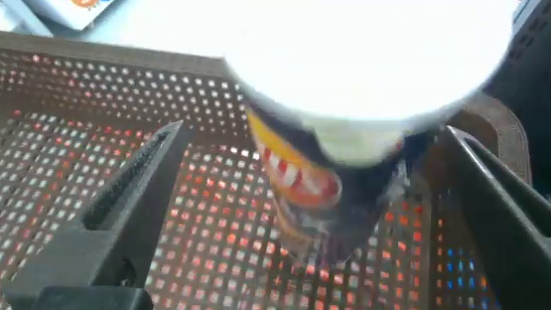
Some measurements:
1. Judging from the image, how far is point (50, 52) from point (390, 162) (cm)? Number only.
31.2
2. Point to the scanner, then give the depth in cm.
Not visible
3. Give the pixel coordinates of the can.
(332, 186)
